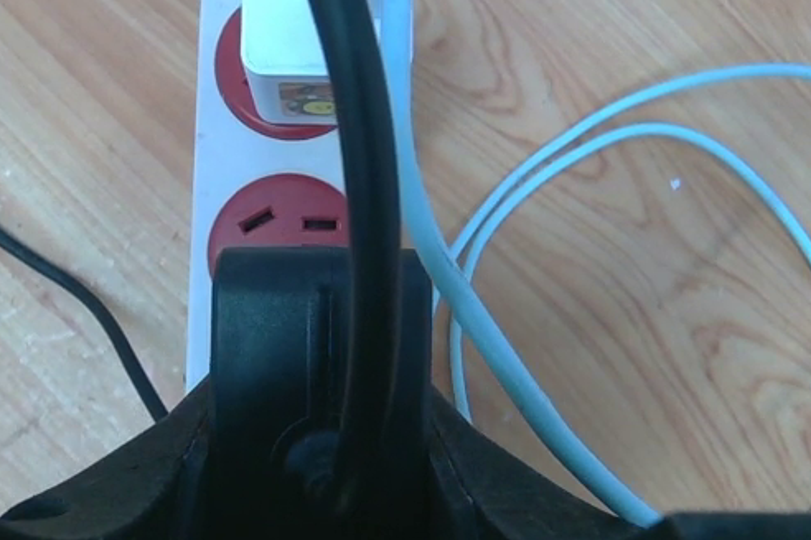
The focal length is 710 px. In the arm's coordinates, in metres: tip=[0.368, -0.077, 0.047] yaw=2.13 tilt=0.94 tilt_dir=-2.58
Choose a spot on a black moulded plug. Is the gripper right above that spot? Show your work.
Black moulded plug: pixel (277, 336)
Going straight down, the gripper lands at: (324, 381)
Offset right in the image ≈ -0.005 m
Offset up in the image ≈ 0.009 m
Image right, in the arm's axes = (cos(yaw), sin(yaw)) = (cos(2.13), sin(2.13)) = (-0.531, 0.848)
Image up, in the arm's axes = (-sin(yaw), cos(yaw)) = (-0.848, -0.531)
Move = offset right × image right + offset up × image up = -0.005 × (-0.531, 0.848) + 0.009 × (-0.848, -0.531) = (-0.005, -0.009) m
Goal = tip + move = (0.368, -0.077) + (-0.005, -0.009) = (0.363, -0.086) m
Length of the move = √((-0.005)² + (-0.009)²) = 0.010 m
Lined up (within 0.02 m)? 0.010 < 0.02, so yes
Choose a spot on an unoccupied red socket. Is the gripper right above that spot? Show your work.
Unoccupied red socket: pixel (282, 218)
Going straight down, the gripper lands at: (324, 381)
Offset right in the image ≈ -0.010 m
Offset up in the image ≈ 0.037 m
Image right, in the arm's axes = (cos(yaw), sin(yaw)) = (cos(2.13), sin(2.13)) = (-0.531, 0.848)
Image up, in the arm's axes = (-sin(yaw), cos(yaw)) = (-0.848, -0.531)
Move = offset right × image right + offset up × image up = -0.010 × (-0.531, 0.848) + 0.037 × (-0.848, -0.531) = (-0.026, -0.028) m
Goal = tip + move = (0.368, -0.077) + (-0.026, -0.028) = (0.342, -0.105) m
Length of the move = √((-0.026)² + (-0.028)²) = 0.038 m
Lined up (within 0.02 m)? 0.038 ≥ 0.02, so no
